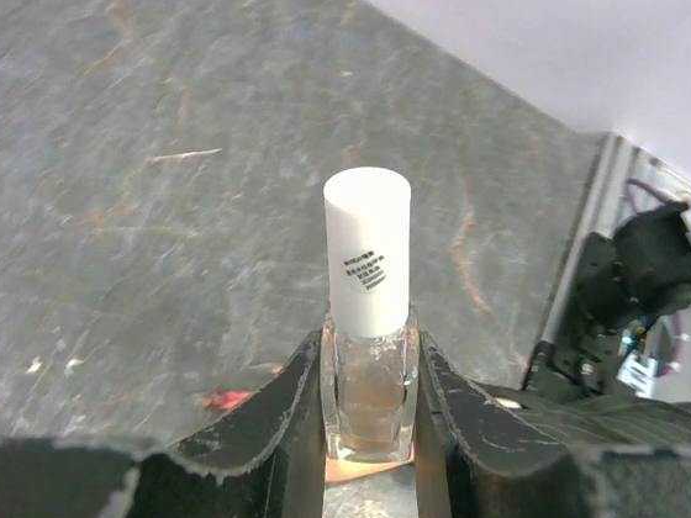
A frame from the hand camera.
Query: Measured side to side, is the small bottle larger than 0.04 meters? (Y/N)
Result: N.
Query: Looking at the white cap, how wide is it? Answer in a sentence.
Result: To grasp the white cap, the gripper must open about 0.015 meters.
